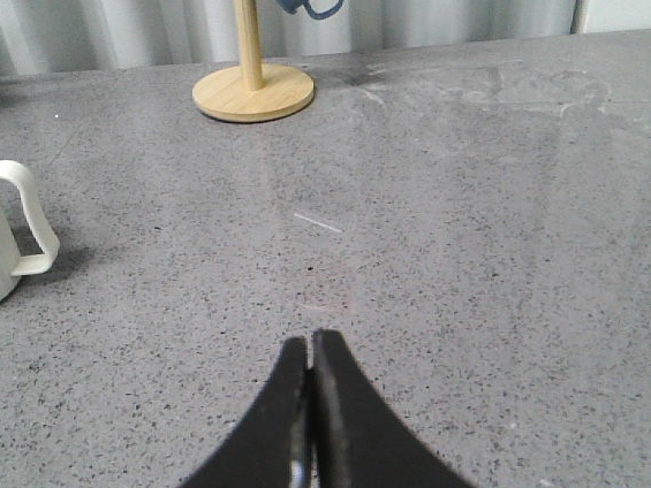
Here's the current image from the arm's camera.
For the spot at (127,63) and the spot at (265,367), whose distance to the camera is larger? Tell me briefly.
The spot at (127,63).

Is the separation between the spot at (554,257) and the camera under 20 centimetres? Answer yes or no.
No

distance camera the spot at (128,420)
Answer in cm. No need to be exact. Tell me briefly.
28 centimetres or so.

